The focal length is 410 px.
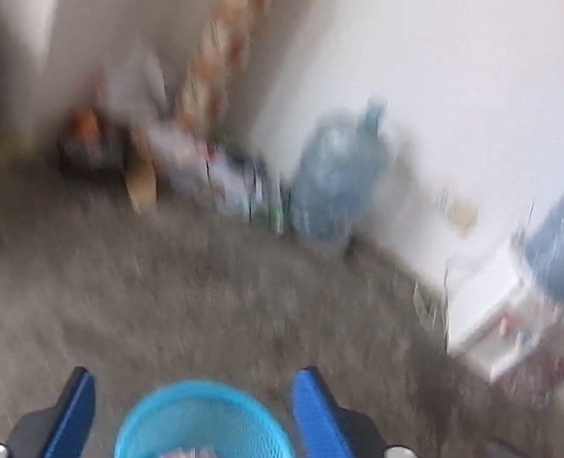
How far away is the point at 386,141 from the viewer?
3.932ft

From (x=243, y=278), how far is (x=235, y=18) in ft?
2.443

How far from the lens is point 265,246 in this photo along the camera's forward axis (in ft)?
3.885

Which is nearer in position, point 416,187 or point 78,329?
point 78,329

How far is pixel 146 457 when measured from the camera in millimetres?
573

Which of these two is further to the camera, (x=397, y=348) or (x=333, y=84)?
(x=333, y=84)

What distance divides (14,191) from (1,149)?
0.207 metres

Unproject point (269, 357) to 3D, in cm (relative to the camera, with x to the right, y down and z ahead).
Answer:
(-2.4, 29.2, 90.3)

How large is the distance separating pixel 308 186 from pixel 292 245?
18.6 cm

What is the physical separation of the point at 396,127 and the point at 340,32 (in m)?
0.349

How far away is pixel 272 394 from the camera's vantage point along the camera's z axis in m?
0.835

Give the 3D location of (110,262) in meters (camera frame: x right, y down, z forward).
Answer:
(-0.396, 0.075, 0.886)

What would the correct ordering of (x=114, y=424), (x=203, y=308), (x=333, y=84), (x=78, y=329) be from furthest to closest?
(x=333, y=84)
(x=203, y=308)
(x=78, y=329)
(x=114, y=424)

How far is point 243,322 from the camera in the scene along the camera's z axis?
94.2 centimetres

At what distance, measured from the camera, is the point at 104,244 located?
36.10 inches

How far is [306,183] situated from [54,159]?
759 millimetres

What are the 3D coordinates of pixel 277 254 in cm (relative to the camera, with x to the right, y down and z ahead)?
(-1.4, 7.3, 118.6)

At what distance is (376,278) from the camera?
1344 mm

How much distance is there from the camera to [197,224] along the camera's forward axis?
1124mm

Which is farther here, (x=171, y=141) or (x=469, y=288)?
(x=469, y=288)

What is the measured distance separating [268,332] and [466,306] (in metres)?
0.789

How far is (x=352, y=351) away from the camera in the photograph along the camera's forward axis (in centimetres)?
104.3

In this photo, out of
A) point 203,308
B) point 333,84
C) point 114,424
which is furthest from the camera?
point 333,84
